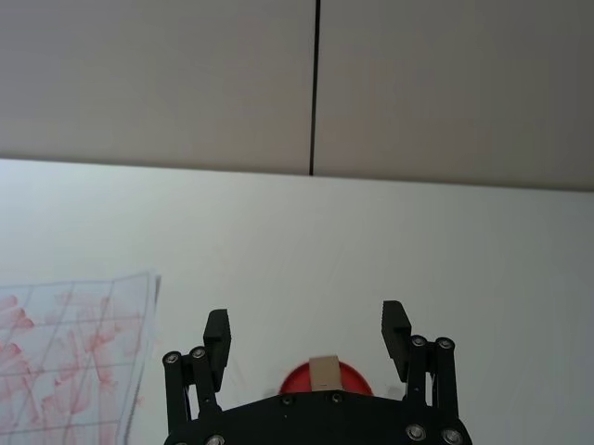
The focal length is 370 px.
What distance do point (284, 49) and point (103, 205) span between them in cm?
24.7

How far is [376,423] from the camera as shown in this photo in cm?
10.1

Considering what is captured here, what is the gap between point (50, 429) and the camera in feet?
0.762

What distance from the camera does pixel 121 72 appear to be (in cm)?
39.6

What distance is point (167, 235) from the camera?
1.158 feet

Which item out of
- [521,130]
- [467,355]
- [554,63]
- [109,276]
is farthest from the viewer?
[521,130]

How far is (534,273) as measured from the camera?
13.47 inches

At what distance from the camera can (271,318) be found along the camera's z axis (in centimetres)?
29.6

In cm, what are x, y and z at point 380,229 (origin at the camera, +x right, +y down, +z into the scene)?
(8.3, 0.7, 37.3)

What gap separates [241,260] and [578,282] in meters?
0.315

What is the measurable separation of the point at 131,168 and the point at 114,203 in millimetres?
66

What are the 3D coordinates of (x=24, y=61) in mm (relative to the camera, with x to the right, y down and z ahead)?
(-301, -177, 397)

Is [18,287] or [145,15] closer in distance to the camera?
[18,287]

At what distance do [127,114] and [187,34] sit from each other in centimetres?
12.2

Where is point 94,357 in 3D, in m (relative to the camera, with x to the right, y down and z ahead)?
(-0.151, 0.100, 0.267)

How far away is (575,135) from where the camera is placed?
398mm

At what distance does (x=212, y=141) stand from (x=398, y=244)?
24.7 cm

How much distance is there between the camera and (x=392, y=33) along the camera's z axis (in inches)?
13.93

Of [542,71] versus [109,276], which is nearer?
[109,276]

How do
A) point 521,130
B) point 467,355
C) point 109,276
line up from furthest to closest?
point 521,130 > point 109,276 > point 467,355

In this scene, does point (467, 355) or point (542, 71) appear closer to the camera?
point (467, 355)

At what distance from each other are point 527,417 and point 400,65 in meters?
0.326

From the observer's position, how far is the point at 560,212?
1.327ft
